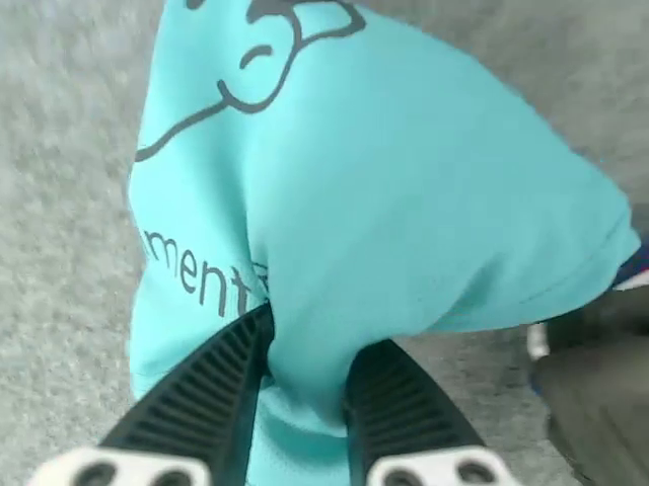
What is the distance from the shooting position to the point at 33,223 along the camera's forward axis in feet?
0.746

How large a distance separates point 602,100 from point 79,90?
240mm

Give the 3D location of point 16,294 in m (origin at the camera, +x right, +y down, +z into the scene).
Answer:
(-0.163, 0.026, 0.235)

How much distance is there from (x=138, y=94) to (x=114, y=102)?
0.012m

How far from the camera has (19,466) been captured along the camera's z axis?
0.836ft

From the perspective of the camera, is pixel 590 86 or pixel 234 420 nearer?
pixel 234 420

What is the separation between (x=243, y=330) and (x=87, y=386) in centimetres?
17.6

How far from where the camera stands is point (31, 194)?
0.736ft

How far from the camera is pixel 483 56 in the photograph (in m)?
0.204

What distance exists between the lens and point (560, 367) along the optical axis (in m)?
0.178

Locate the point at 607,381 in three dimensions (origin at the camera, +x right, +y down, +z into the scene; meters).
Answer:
(0.101, 0.051, 0.170)

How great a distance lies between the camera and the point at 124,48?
20.8 cm

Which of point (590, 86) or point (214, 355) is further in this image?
point (590, 86)

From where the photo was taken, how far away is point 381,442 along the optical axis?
83 millimetres

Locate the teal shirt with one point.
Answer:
(385, 203)

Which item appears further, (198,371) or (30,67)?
(30,67)

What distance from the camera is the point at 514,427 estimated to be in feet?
0.792

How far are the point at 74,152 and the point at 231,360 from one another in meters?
0.168
